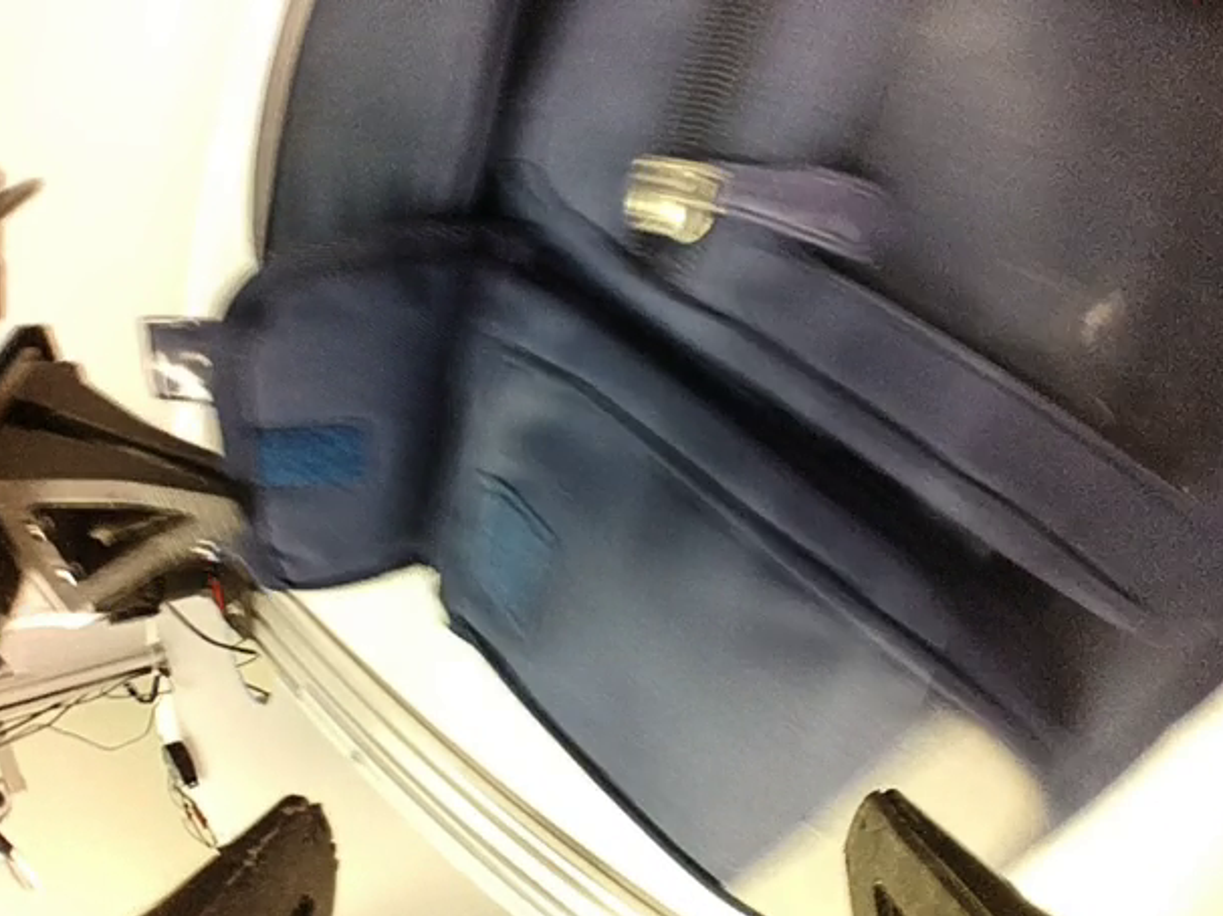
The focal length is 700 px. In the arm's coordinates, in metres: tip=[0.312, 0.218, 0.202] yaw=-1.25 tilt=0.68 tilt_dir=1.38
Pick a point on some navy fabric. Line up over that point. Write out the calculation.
Navy fabric: at (773, 505)
Going straight down, the gripper lands at: (757, 697)
Gap right in the image: about 0.003 m
Gap up in the image: about 0.042 m
Image right, in the arm's axes = (cos(yaw), sin(yaw)) = (cos(-1.25), sin(-1.25)) = (0.315, -0.949)
Image up, in the arm's axes = (-sin(yaw), cos(yaw)) = (0.949, 0.315)
Move = gap right * image right + gap up * image up = 0.003 * (0.315, -0.949) + 0.042 * (0.949, 0.315) = (0.041, 0.010) m
New position = tip + move = (0.312, 0.218) + (0.041, 0.010) = (0.353, 0.228) m
Length of the move = sqrt(0.041^2 + 0.010^2) = 0.042 m
Already lined up (within 0.02 m)? 0.042 >= 0.02, so no
